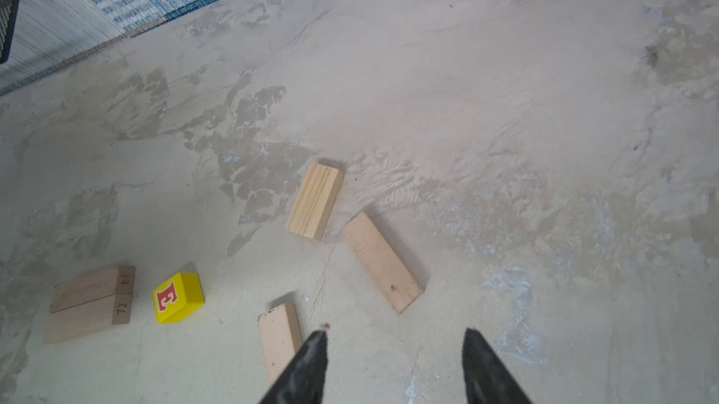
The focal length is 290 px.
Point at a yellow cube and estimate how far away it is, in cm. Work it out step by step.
Location: (178, 295)
Edge pixels: (172, 276), (183, 318)
Size in pixels = sqrt((183 - 172)^2 + (318 - 276)^2) = 43 px
Real size: about 3.5 cm
Depth = focal length * real size / size in pixels = 290 * 3.5 / 43 = 23.6 cm
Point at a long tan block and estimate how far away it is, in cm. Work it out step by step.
Location: (392, 278)
Edge pixels: (350, 222), (411, 302)
Size in pixels = sqrt((411 - 350)^2 + (302 - 222)^2) = 101 px
Real size: about 7.4 cm
Depth = focal length * real size / size in pixels = 290 * 7.4 / 101 = 21.2 cm
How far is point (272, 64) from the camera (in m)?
0.330
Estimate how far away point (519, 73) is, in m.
0.258
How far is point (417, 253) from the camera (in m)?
0.227
